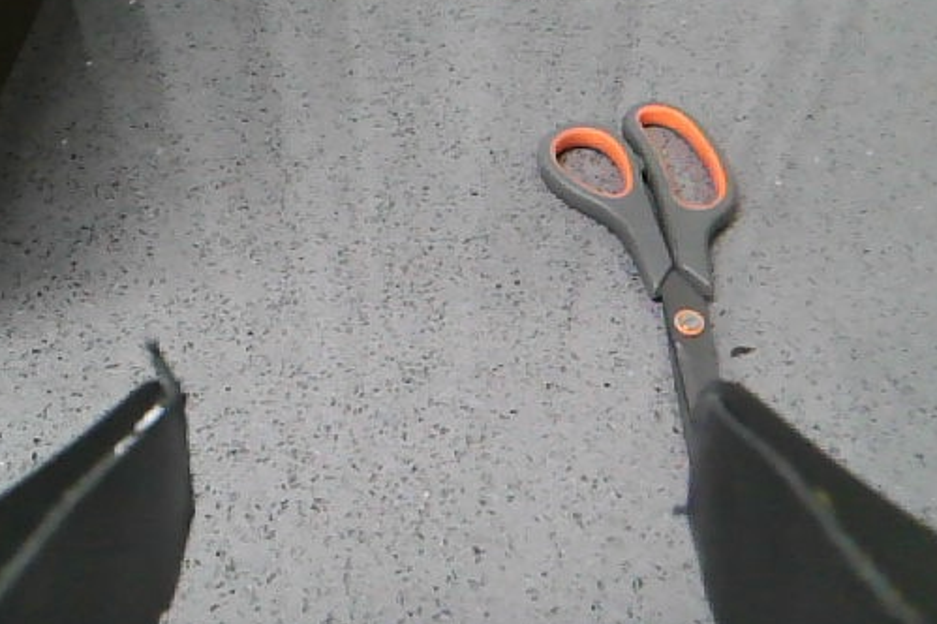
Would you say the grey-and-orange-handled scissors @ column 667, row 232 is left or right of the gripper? Right.
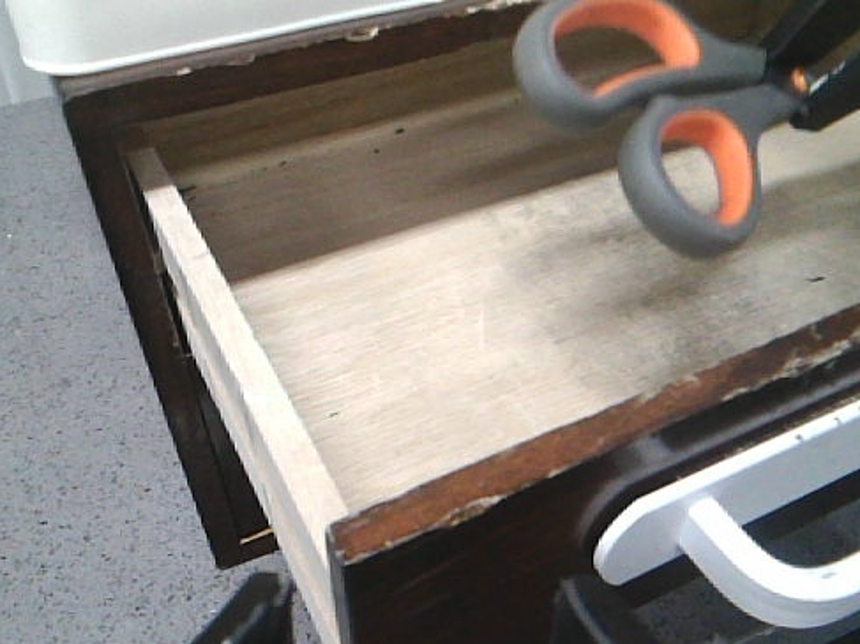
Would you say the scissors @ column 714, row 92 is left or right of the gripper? Right.
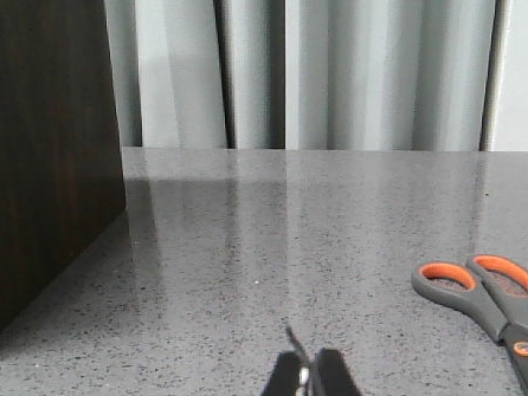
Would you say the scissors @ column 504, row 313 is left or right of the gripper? Right.
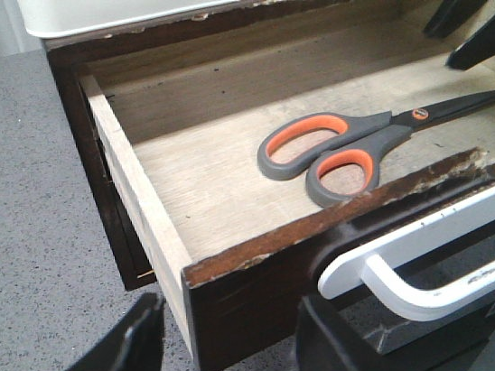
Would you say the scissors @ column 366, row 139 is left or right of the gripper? Right.
